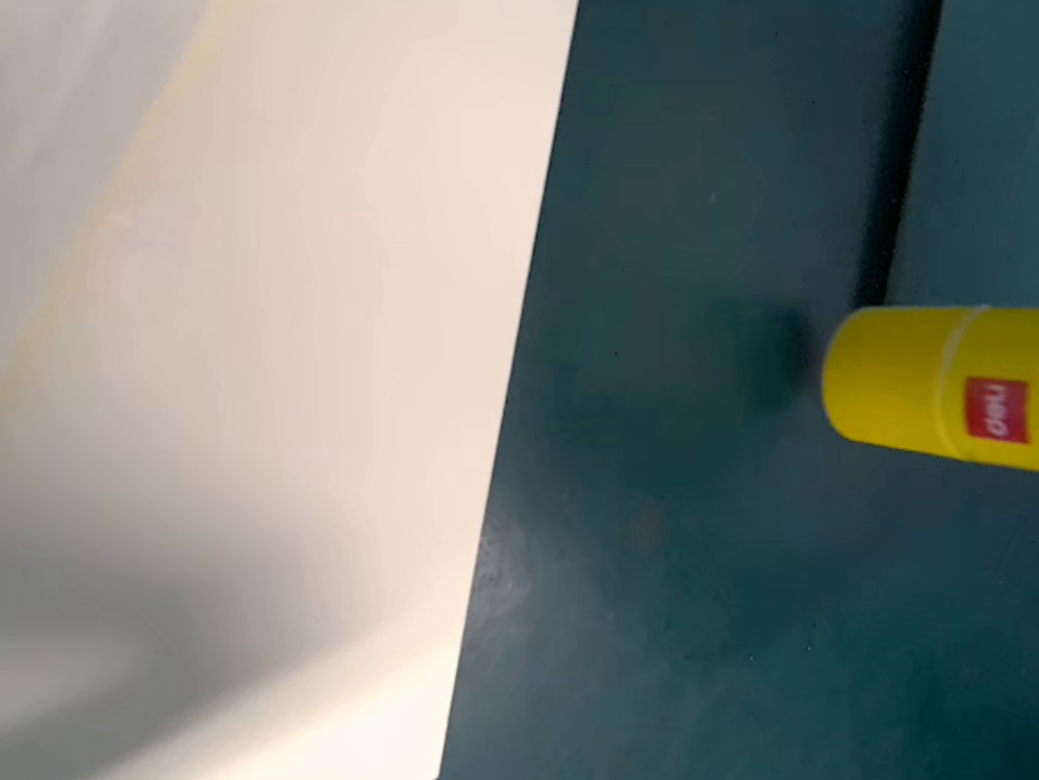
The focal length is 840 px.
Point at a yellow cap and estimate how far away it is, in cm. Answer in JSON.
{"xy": [889, 354], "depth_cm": 15.6}
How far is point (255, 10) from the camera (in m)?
0.11
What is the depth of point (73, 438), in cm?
10.6
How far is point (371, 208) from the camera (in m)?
0.12
